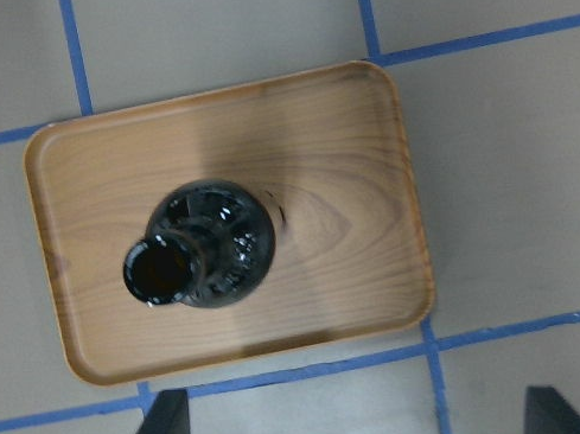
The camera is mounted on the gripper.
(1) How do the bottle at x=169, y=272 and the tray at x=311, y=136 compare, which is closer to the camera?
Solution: Going with the bottle.
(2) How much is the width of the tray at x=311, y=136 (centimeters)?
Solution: Around 22.1 cm, I'd say.
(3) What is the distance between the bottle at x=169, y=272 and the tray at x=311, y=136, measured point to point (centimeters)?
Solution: Approximately 24.2 cm.
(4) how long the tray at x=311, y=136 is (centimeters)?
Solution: 31.2 cm end to end.
